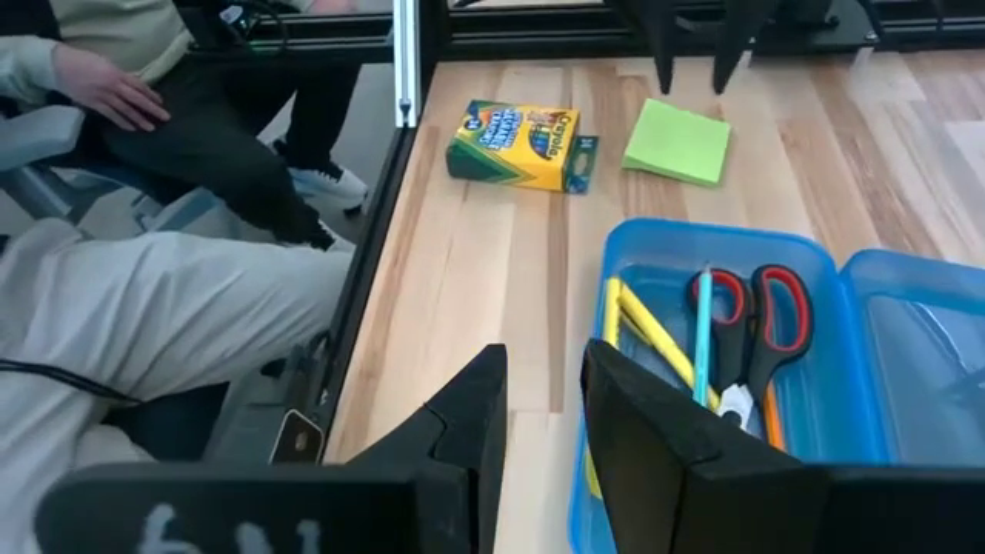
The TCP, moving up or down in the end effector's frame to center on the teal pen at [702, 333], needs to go 8.2 centimetres down.
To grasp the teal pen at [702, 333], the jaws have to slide right.
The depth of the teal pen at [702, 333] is 30.5 centimetres.
